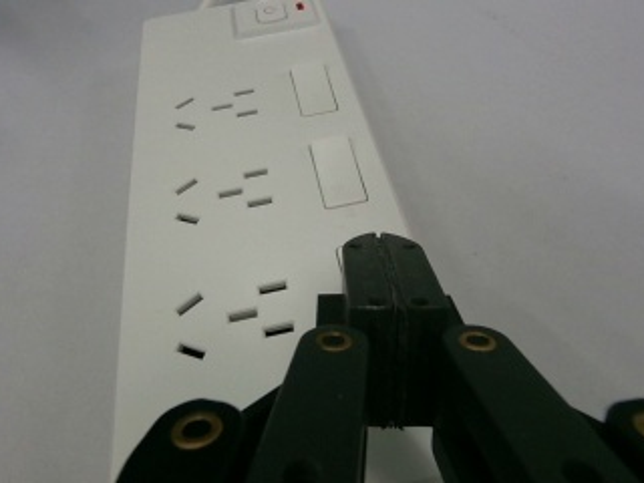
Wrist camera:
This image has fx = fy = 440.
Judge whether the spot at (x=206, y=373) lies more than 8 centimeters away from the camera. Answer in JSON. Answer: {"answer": true}
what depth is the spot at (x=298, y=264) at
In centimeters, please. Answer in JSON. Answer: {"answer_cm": 12.4}
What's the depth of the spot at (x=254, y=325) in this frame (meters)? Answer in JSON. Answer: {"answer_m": 0.115}
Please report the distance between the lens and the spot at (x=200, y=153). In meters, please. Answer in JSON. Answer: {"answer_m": 0.152}
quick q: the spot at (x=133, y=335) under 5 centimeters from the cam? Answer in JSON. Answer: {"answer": false}
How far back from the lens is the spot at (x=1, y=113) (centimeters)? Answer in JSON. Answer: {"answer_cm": 21.5}
